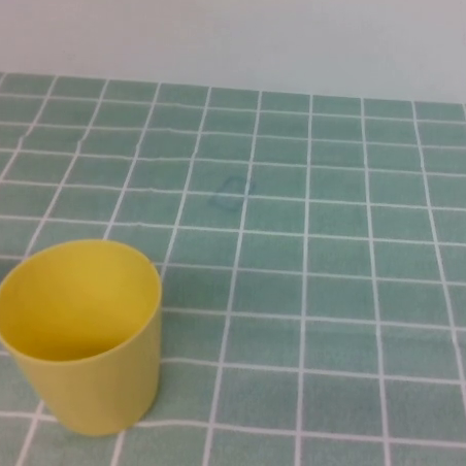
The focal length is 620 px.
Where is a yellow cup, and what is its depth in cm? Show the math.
Location: (79, 333)
Opposite edges: (76, 240), (76, 432)
Span in pixels = 432 - 240 = 192 px
Real span ≈ 10.1 cm
Distance = focal length · real span / span in pixels = 620 · 10.1 / 192 = 32.6 cm
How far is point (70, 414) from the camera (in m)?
0.315
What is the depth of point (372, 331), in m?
0.405
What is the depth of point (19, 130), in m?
0.546
